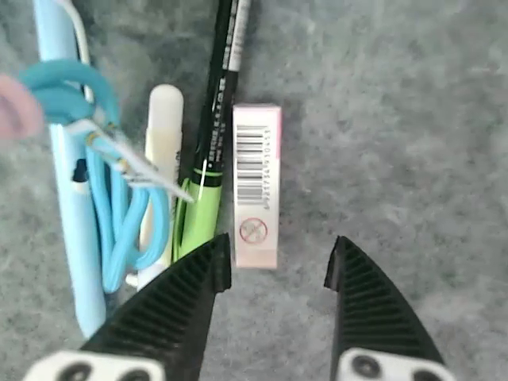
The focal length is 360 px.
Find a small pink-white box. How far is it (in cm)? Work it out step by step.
Location: (255, 186)
Edges: (257, 105), (257, 267)
Size in pixels = 267 - 105 = 162 px
Physical size ~ 5.9 cm
Depth = focal length * physical size / size in pixels = 360 * 5.9 / 162 = 13.1 cm
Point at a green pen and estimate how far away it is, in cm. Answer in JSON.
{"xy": [208, 159], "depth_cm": 12.5}
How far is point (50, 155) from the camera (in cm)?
13.1
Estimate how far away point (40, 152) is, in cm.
13.1
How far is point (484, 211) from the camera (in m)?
0.147
